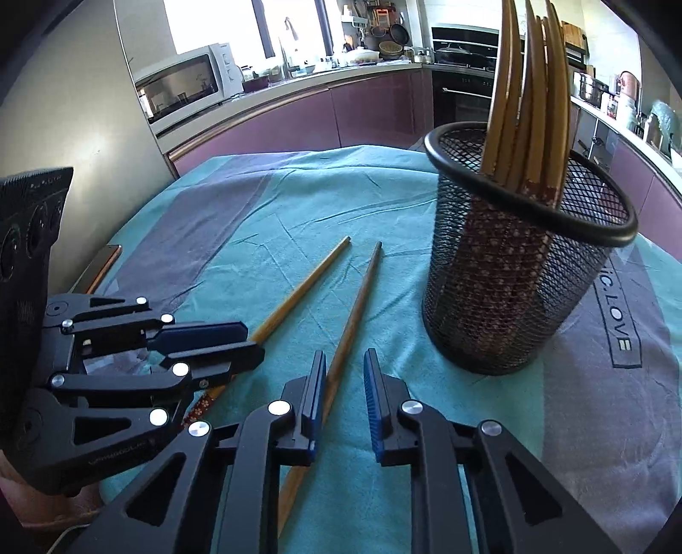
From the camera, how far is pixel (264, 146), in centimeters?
It's roughly 69.5 centimeters from the lens.
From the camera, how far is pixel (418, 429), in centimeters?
It's roughly 6.8 centimeters from the lens.
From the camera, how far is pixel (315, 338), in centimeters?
It's roughly 14.2 centimeters from the lens.
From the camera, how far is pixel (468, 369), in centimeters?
It's roughly 11.7 centimeters from the lens.
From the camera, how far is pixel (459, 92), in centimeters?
It's roughly 152.2 centimeters from the lens.
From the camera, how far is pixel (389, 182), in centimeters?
It's roughly 22.3 centimeters from the lens.
